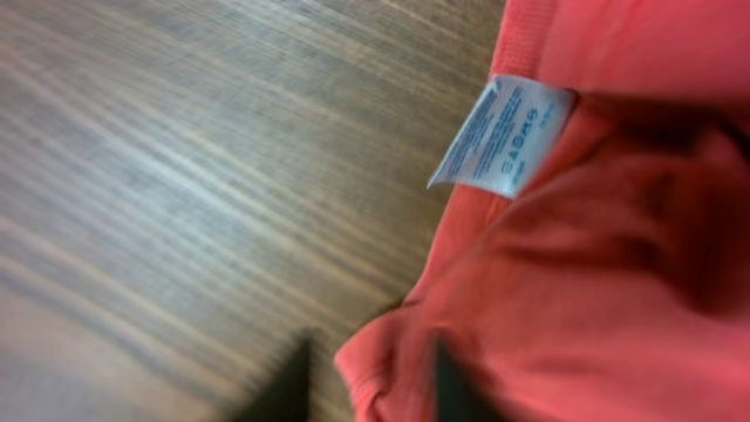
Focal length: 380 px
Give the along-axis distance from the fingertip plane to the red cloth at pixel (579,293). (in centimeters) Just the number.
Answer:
2
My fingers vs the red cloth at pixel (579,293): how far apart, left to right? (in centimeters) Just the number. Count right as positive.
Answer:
6
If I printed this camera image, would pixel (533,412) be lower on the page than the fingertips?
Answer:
yes
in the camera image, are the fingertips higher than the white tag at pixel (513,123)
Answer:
no
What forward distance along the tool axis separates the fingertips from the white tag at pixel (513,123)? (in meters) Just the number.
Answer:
0.04
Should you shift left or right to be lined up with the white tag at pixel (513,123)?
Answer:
right
